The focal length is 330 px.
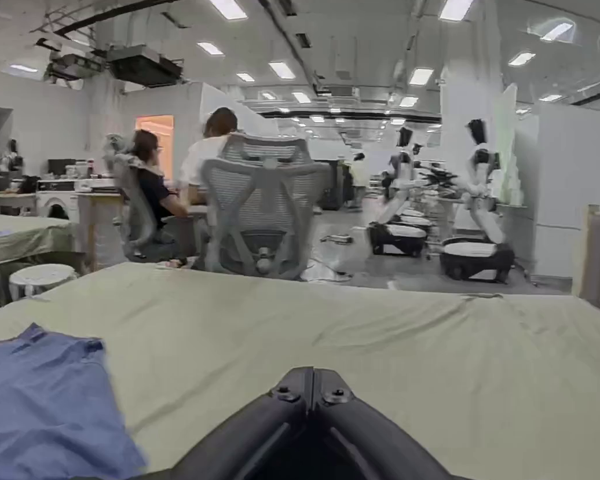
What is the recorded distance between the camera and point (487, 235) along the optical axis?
283.8 cm

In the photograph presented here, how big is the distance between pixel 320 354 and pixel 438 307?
0.492m

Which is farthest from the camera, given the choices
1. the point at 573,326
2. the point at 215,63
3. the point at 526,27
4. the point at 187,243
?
the point at 215,63

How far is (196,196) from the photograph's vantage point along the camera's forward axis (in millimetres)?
1634

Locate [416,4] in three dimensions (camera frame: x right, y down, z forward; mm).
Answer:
(2013, -4146, 4580)

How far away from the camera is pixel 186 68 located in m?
6.743

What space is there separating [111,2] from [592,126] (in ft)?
26.668

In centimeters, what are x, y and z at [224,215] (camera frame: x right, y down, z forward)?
(-31.1, -10.1, 133.3)

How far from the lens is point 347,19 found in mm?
5975

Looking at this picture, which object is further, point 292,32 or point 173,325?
point 292,32

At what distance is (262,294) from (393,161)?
3020 millimetres

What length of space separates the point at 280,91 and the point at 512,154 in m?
5.998

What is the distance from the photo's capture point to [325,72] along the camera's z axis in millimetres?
7579

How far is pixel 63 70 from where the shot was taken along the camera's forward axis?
5.305 metres

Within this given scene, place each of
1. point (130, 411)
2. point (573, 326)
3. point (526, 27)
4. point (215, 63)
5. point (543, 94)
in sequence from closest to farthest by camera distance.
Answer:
point (130, 411) → point (573, 326) → point (526, 27) → point (543, 94) → point (215, 63)

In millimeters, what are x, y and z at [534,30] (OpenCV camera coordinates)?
(4843, -4336, 4760)

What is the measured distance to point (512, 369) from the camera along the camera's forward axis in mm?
610

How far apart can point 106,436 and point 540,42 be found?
8.479m

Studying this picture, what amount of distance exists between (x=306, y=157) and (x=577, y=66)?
8106mm

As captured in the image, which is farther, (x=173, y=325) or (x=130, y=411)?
(x=173, y=325)

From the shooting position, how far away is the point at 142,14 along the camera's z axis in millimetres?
5710

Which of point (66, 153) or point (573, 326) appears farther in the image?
point (66, 153)

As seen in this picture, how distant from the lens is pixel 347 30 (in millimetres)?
6341
